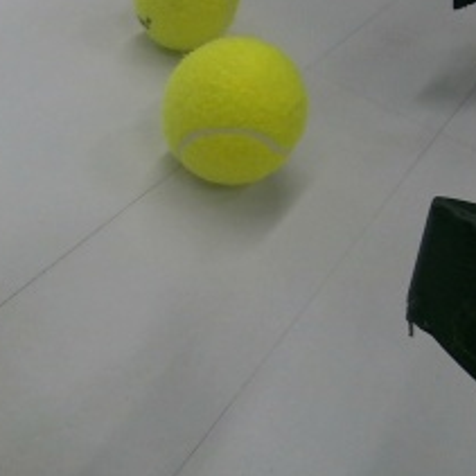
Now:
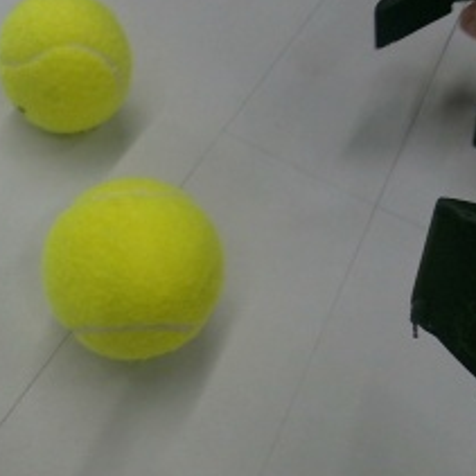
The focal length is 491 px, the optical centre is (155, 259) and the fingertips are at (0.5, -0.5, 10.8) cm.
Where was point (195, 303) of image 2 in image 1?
[284, 120]
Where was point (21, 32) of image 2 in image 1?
out of view
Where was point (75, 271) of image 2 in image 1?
[194, 84]
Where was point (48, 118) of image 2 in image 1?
[169, 28]
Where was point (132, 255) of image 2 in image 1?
[240, 69]
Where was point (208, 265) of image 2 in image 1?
[298, 94]
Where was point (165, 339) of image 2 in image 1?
[255, 151]
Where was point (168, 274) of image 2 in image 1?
[268, 88]
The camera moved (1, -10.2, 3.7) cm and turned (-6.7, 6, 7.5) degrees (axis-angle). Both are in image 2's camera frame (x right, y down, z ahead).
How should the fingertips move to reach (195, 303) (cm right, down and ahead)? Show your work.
Match in image 1: (284, 120)
Lens distortion: small
Without the rotation = (284, 120) rotated by (6.7, -6, -7.5) degrees = (211, 46)
Parallax in y = 46 - 303 = -257 px
Pixels from centre = 46 - 259 = -213 px
Depth = (focal length * move down - pixels from centre * move ahead) / parallax = (491 * (-10.2) - (-213) * 3.7) / (-257) = (-5008.2 - (-788.1)) / (-257) = -4220.1 / (-257) = 16.4 cm
Right of the camera = (x - centre x) * depth / focal length = (195 - 155) * 16.4 / 491 = 1.3 cm
Down from the camera = (y - centre y) * depth / focal length = (303 - 259) * 16.4 / 491 = 1.5 cm
Offset = (right, down, depth) - fingertips = (1.3, 1.5, 16.4) - (0.5, -0.5, 10.8) = (0.8, 2.0, 5.6) cm
If I closed now, would that point be between the fingertips? no
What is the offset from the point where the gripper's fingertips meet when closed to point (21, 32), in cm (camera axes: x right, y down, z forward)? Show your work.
Match in image 1: out of view, so can't triangulate
Depth by eye: about 21.7 cm
Right of the camera = (x - centre x) * depth / focal length = (21 - 155) * 21.7 / 491 = -5.9 cm
Down from the camera = (y - centre y) * depth / focal length = (32 - 259) * 21.7 / 491 = -10.0 cm
Offset = (right, down, depth) - fingertips = (-5.9, -10.0, 21.7) - (0.5, -0.5, 10.8) = (-6.4, -9.5, 10.9) cm
If I closed now, would that point be between the fingertips? no
